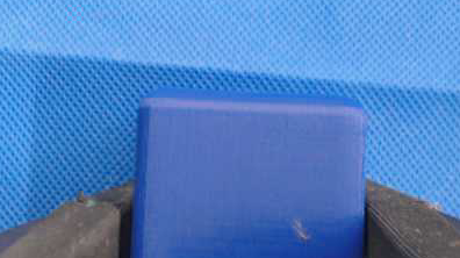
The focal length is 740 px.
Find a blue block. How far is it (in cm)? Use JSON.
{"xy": [249, 212], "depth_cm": 13.8}
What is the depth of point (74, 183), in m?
0.173
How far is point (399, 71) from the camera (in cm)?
17.5
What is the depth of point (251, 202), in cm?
13.8
